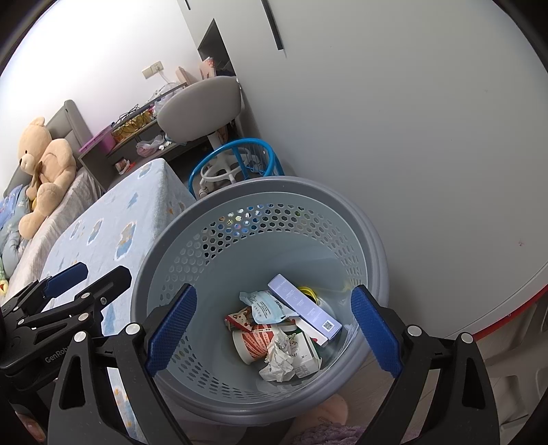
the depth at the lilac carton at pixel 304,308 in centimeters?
32.9 centimeters

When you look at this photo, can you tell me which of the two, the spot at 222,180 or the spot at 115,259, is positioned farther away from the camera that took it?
the spot at 222,180

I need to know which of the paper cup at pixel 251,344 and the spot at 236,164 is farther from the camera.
the spot at 236,164

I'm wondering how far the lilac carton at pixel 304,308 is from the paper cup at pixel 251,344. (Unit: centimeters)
10.9 centimeters

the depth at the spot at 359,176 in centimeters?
34.0 centimeters

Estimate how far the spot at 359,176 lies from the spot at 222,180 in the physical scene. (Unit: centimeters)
83.6 centimeters

